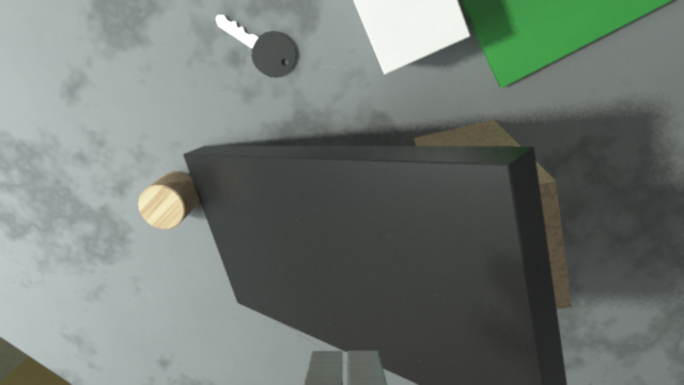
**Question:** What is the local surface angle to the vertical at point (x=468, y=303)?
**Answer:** Approx. 48 deg.

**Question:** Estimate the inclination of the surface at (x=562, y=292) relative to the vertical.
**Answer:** Approx. 90 deg.

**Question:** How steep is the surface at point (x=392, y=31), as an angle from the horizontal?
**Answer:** Approx. 0 deg.

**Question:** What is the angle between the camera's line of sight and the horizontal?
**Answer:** Approx. 70 deg.

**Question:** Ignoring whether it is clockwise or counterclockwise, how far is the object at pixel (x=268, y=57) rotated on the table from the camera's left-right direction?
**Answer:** Approx. 24 deg.

